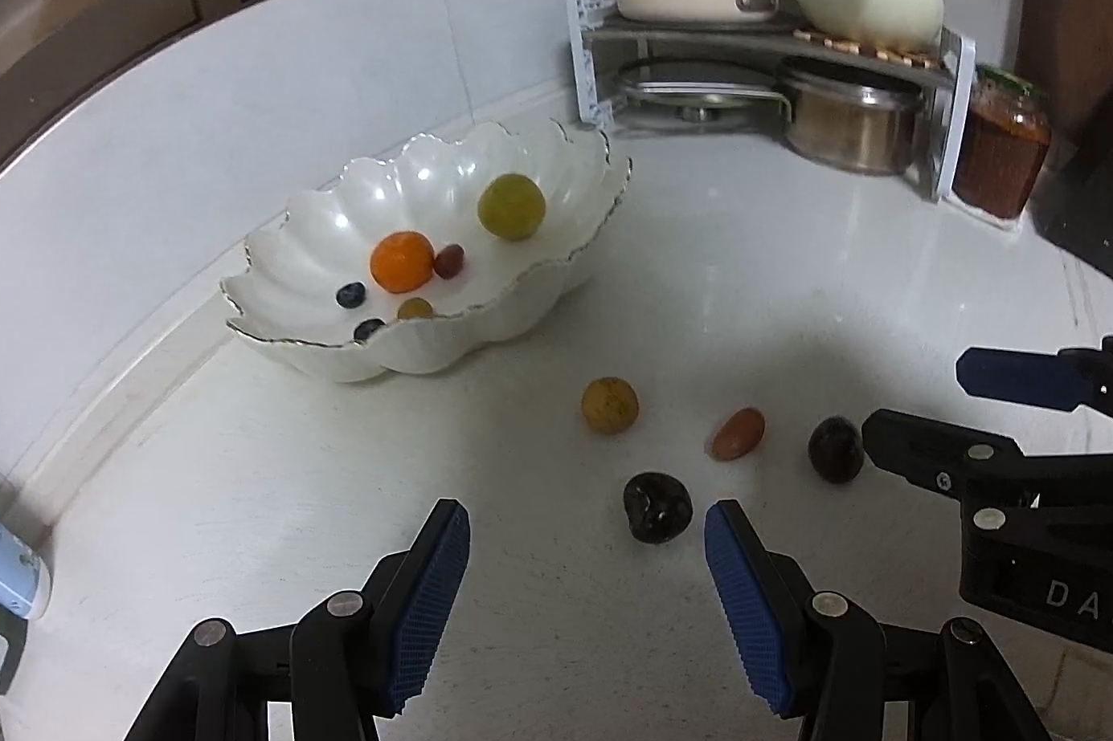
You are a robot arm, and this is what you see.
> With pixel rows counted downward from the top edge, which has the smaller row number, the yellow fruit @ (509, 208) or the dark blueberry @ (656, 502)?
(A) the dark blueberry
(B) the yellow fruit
(B) the yellow fruit
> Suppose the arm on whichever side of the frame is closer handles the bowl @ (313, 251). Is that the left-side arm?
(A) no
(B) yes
(B) yes
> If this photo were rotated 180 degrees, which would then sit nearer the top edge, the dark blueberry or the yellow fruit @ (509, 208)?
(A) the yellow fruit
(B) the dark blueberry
(B) the dark blueberry
